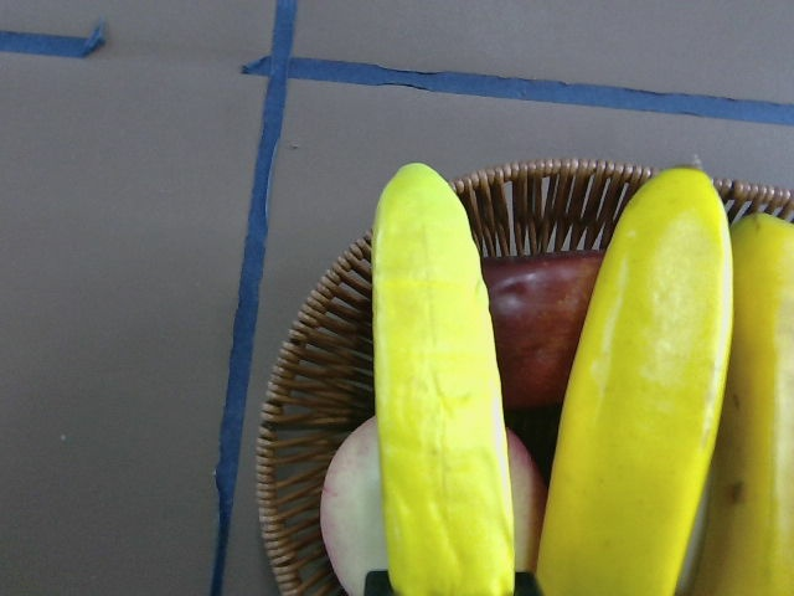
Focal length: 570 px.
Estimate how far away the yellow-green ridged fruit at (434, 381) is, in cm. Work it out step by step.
Physical size ≈ 2.8 cm
Opposite edges: (375, 386), (498, 376)
Size in the image = √((498 - 375)² + (386 - 376)²) = 123 px
Distance = focal length · physical size / size in the image = 570 · 2.8 / 123 = 13.0 cm
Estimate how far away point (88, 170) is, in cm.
26.9
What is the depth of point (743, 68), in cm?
26.3
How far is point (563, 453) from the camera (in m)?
0.160
